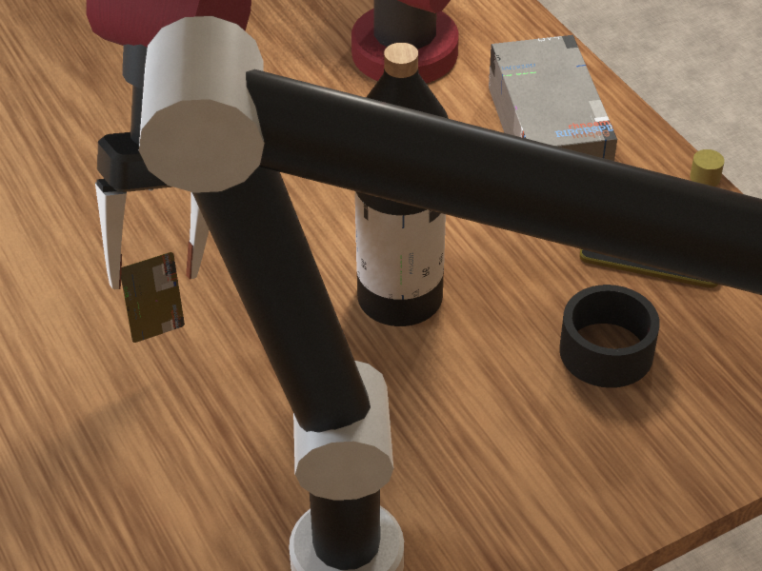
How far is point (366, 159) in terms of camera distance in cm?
92.6

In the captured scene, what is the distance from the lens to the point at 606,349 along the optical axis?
144.5 cm

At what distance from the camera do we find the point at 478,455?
1419 mm

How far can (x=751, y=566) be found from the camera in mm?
2298

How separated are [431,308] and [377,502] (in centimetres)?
32.5

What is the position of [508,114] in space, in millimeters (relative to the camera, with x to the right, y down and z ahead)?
(143, -192, 1702)

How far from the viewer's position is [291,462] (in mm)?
1415

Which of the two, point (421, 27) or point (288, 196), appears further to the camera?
point (421, 27)

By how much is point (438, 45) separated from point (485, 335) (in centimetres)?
43.1

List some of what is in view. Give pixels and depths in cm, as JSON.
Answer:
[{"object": "cylinder", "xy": [707, 167], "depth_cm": 165.3}]

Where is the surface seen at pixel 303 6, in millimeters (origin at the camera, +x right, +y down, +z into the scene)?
(-97, -351, 1907)

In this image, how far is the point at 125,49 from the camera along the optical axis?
1313 millimetres

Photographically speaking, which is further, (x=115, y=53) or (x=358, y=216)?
(x=115, y=53)

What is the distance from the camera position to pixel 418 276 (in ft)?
4.869

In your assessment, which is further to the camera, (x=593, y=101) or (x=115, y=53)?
(x=115, y=53)

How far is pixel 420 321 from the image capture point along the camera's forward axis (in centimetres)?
153.3

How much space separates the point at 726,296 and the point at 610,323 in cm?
12.9

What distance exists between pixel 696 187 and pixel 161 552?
2.094 feet
